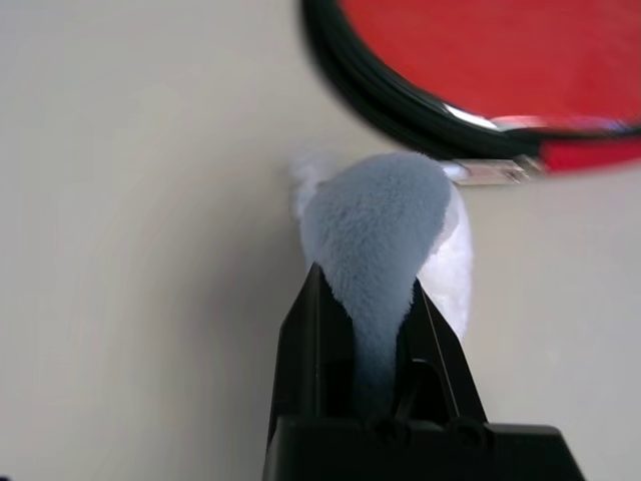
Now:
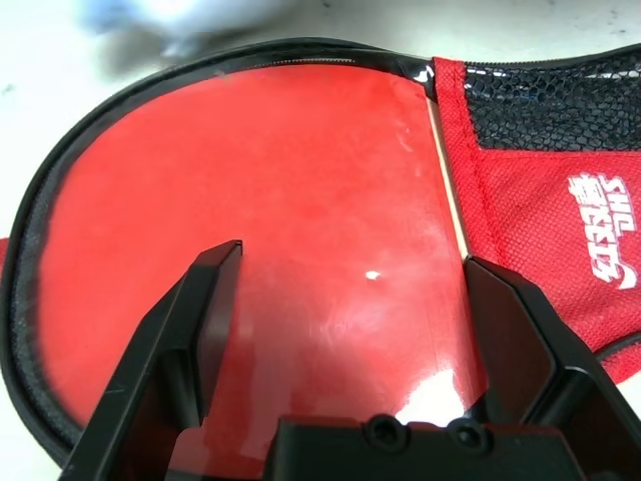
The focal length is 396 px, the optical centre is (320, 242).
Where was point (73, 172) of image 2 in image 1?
out of view
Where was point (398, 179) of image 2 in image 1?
out of view
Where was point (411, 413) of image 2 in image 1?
[519, 121]
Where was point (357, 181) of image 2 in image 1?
out of view
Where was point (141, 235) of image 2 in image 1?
out of view
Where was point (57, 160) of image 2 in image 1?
out of view
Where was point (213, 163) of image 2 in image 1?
out of view
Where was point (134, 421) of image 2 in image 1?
on the gripper
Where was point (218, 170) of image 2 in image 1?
out of view
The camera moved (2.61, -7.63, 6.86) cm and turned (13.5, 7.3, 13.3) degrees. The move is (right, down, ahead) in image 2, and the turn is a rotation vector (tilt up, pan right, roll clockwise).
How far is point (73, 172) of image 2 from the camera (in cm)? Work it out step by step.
Same point in image 1: out of view, so can't triangulate
Estimated depth ≈ 15.3 cm
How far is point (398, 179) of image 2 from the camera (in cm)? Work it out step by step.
Same point in image 1: out of view, so can't triangulate
Estimated depth ≈ 14.2 cm
